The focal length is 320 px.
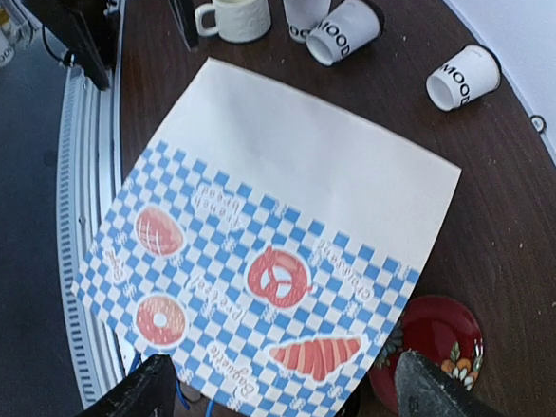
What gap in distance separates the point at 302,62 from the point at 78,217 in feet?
1.419

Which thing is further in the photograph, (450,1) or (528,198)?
(450,1)

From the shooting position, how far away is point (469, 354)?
0.331 metres

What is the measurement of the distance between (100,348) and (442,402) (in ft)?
1.424

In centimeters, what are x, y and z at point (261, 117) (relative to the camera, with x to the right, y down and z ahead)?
(-1.5, -8.4, 28.7)

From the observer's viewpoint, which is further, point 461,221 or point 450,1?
point 450,1

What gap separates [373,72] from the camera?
0.482 metres

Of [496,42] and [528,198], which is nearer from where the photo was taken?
[528,198]

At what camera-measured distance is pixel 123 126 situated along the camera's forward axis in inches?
18.56

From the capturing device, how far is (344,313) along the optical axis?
25.3 centimetres

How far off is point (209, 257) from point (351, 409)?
8.66 inches

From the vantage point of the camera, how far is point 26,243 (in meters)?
0.412

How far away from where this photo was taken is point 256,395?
236mm

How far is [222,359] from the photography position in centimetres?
24.4

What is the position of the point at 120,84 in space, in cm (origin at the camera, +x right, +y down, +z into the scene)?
(-28.2, -22.1, 50.2)

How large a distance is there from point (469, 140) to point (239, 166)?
0.373 meters

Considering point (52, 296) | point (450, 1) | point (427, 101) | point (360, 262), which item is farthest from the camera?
point (450, 1)

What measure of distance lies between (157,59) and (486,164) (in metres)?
0.587

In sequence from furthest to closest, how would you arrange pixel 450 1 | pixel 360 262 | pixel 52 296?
pixel 450 1 → pixel 52 296 → pixel 360 262

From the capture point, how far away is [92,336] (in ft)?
1.203

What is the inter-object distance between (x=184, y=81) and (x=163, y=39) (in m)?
0.136

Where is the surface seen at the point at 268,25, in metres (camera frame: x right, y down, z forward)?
(-0.017, -0.328, 0.513)

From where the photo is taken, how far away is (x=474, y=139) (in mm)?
436
